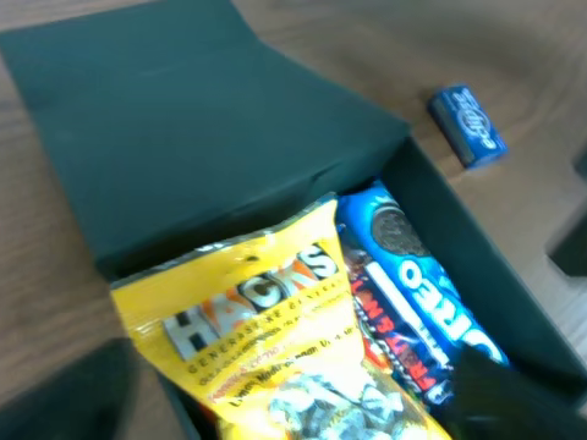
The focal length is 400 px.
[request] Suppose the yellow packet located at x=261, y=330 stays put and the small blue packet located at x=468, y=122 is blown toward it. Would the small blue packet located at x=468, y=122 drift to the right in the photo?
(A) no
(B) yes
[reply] A
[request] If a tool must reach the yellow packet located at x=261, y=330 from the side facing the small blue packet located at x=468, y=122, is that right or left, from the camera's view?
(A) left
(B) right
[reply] B
